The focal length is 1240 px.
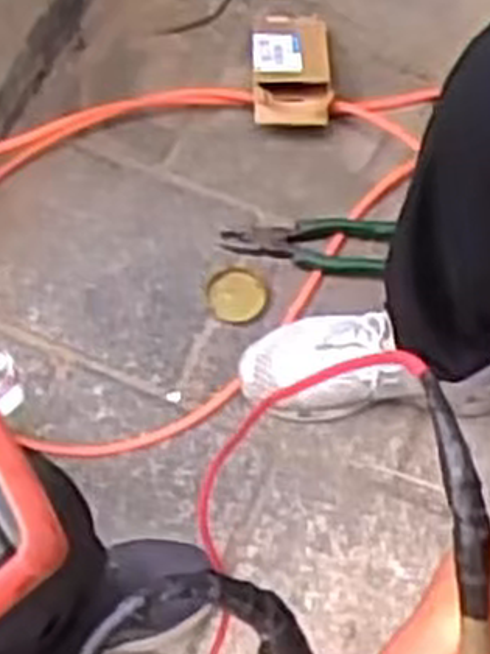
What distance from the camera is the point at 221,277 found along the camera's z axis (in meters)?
1.33

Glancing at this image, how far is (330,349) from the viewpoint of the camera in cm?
123.3

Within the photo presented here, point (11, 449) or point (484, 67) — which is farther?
point (484, 67)

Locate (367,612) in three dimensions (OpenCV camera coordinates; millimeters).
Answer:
(118, 275, 1178)

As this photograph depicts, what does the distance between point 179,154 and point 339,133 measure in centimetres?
18.0

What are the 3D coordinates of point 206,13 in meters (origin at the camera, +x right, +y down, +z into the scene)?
(-0.047, -0.371, 1.493)

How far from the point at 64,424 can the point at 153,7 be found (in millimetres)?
537

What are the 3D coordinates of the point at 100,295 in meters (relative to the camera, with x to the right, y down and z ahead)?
(-0.154, -0.033, 1.317)

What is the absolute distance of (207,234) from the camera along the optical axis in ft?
4.45

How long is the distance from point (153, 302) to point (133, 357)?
0.07m

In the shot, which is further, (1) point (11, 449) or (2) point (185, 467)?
(2) point (185, 467)

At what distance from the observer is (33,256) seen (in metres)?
1.33

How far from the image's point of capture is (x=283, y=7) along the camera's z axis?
1.49 meters

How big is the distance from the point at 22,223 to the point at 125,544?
1.254ft

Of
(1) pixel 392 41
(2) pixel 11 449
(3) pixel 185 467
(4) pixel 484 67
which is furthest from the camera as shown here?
(1) pixel 392 41

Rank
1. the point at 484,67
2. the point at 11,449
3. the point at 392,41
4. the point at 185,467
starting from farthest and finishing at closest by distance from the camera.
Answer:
1. the point at 392,41
2. the point at 185,467
3. the point at 484,67
4. the point at 11,449

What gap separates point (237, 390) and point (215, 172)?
27.2 centimetres

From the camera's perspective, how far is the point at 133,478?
3.996 feet

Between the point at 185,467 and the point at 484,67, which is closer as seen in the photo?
the point at 484,67

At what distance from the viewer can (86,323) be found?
1.30m

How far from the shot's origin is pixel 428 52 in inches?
57.90

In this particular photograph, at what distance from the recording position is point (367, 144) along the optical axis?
138.2cm

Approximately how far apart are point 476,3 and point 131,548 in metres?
0.78
